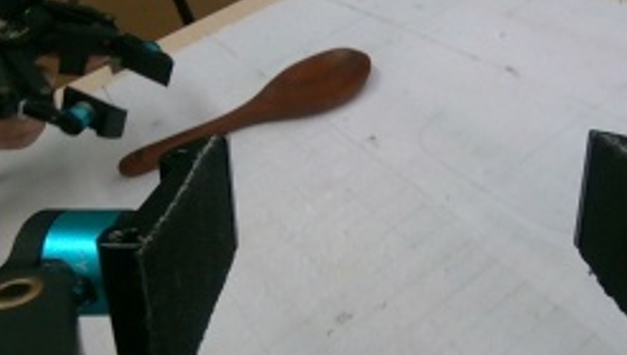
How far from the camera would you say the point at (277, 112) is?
43 centimeters
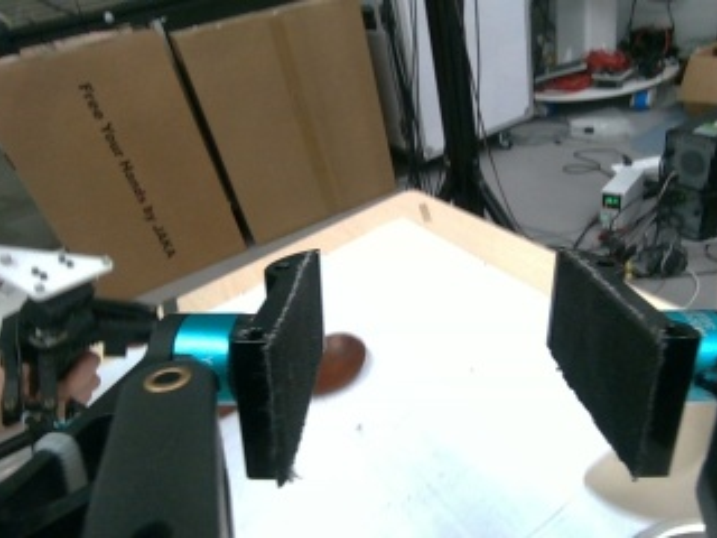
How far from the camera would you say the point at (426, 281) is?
60 centimeters
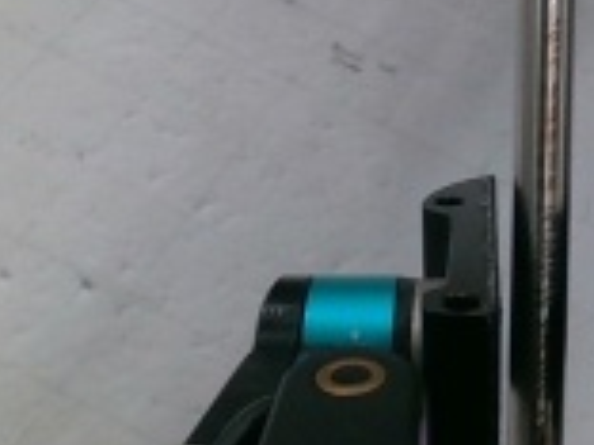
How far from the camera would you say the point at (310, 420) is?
7 centimeters
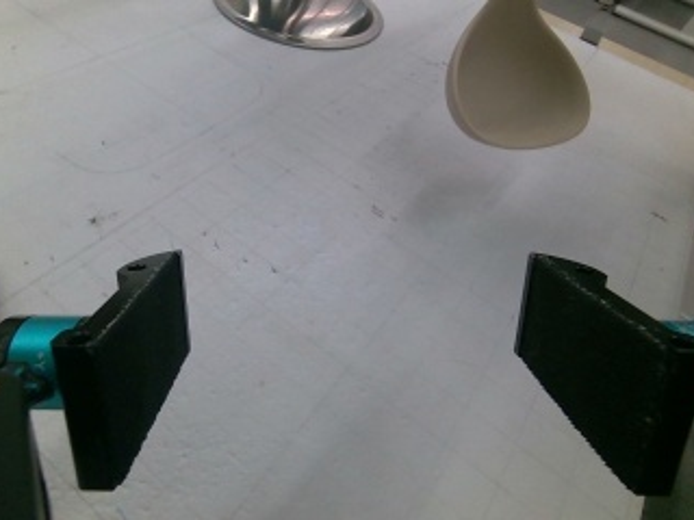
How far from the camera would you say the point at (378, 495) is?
17 centimeters
